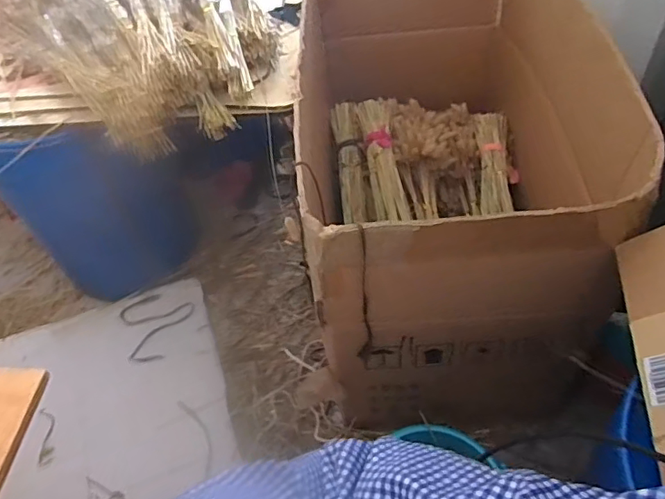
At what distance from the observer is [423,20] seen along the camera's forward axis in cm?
119.4

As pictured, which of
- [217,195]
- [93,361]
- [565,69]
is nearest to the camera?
[565,69]

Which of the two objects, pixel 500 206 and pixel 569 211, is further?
pixel 500 206

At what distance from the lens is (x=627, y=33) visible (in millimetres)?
1052

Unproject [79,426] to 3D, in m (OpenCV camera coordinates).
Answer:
(-0.514, 0.359, 1.100)

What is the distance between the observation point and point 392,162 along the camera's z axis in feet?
3.556

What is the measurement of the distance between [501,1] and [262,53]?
1.819 feet

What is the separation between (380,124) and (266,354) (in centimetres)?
53.8

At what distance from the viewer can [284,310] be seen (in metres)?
1.170

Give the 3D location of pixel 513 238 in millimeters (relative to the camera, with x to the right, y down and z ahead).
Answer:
(208, -12, 623)

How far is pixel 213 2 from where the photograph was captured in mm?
949

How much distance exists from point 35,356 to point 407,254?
0.967m

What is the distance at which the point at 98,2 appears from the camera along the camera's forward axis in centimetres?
98.9

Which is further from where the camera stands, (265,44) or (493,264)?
(265,44)

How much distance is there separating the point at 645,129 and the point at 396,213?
45.2 cm

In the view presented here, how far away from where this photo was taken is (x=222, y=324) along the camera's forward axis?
1218 millimetres

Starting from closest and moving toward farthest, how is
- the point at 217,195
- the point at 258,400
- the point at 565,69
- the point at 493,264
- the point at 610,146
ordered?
1. the point at 493,264
2. the point at 610,146
3. the point at 565,69
4. the point at 258,400
5. the point at 217,195

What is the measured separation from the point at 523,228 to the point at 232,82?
1.639 feet

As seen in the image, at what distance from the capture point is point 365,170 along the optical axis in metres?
1.160

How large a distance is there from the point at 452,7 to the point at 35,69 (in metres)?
0.859

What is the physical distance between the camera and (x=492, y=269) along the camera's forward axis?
0.663 meters

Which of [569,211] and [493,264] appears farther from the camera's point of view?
[493,264]

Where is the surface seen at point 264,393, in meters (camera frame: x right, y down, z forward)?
(-0.135, 0.288, 1.082)
